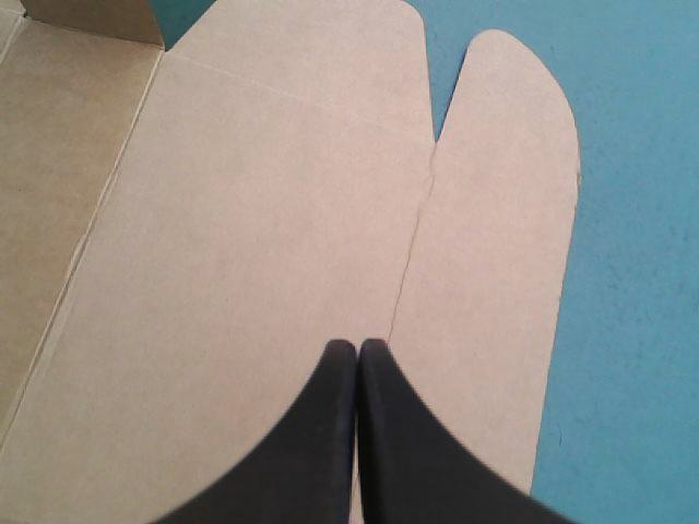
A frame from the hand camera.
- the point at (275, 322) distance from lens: 31.8 cm.
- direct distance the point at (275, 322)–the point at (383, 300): 6.7 cm.
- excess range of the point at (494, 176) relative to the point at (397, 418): 27.4 cm.
